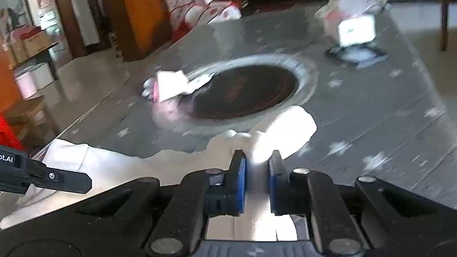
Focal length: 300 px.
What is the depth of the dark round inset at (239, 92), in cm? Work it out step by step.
True span ≈ 22.4 cm
Endpoints: (180, 108), (296, 77)
Apparent span = √((296 − 180)² + (108 − 77)²) = 120 px
Distance from the camera = focal length × true span ÷ apparent span = 300 × 22.4 ÷ 120 = 56.0 cm
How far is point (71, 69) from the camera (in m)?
3.939
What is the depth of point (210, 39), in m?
0.952
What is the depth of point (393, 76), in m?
0.485
